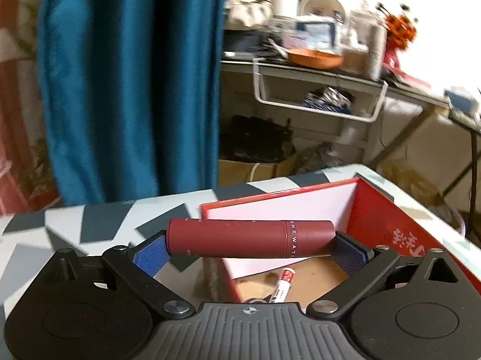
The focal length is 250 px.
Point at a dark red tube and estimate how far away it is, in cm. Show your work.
Position in the image: (252, 238)
Edge pixels: (250, 220), (250, 258)
Apparent size = 258 − 220 = 38 px
Physical size ≈ 2.1 cm
Depth = focal length × physical size / apparent size = 250 × 2.1 / 38 = 13.8 cm
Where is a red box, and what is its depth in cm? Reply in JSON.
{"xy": [383, 215], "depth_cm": 28.9}
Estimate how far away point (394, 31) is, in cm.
77.1
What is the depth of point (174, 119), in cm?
46.2
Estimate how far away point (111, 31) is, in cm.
29.1
